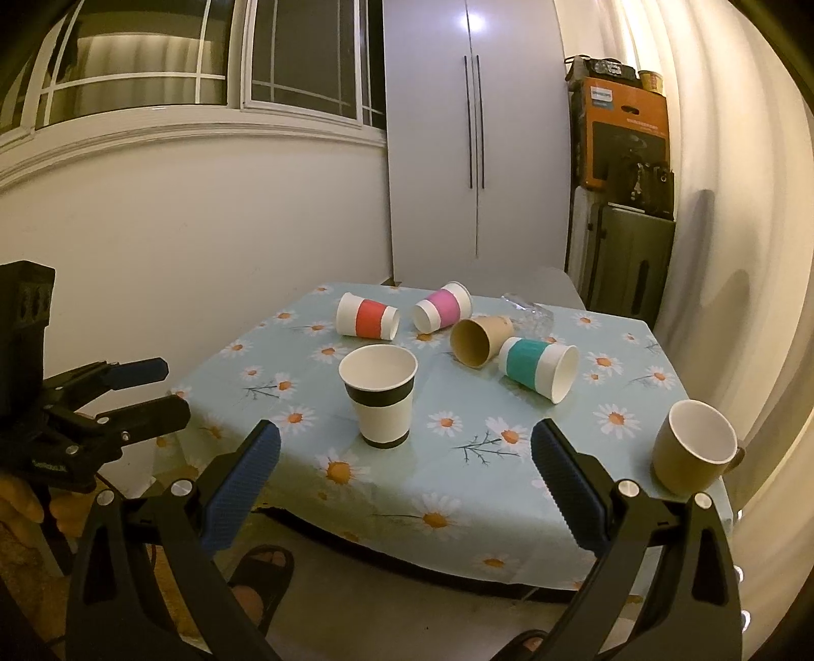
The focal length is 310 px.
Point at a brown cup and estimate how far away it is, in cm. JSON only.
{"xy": [476, 340], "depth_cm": 43.1}
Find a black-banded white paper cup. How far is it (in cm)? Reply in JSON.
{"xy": [377, 375], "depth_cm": 28.4}
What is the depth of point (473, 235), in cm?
160.9
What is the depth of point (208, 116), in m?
0.55
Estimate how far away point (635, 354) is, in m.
0.43
